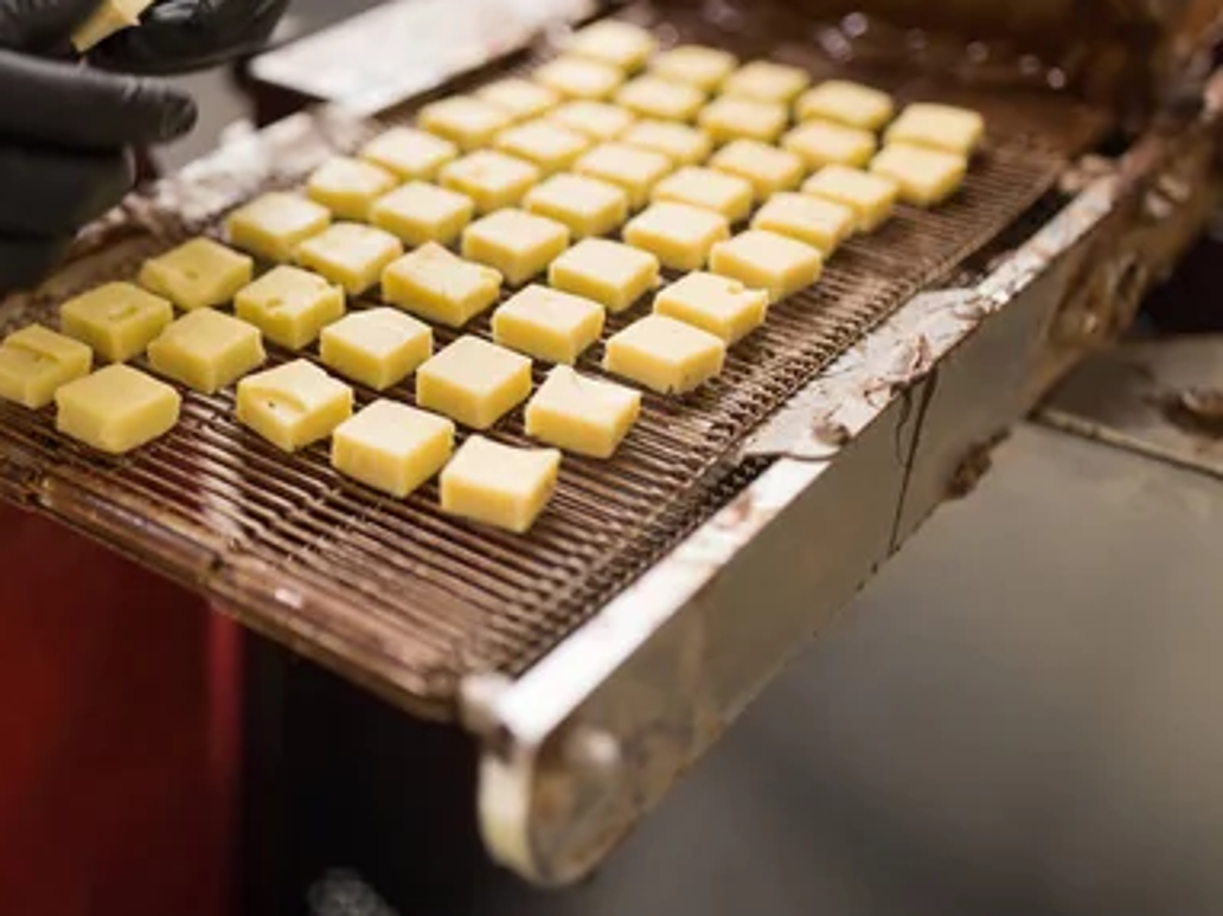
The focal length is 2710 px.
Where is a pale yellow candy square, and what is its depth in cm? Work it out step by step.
Pixel: (116, 408)
Endpoints: (56, 411), (180, 408)
Size in pixels = √((180 − 56)² + (411 − 408)²) = 124 px
Real size ≈ 3.6 cm
Depth = focal length × real size / size in pixels = 2710 × 3.6 / 124 = 78.7 cm
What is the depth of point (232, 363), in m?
0.812
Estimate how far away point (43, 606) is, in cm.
93.6
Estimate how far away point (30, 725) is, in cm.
95.7
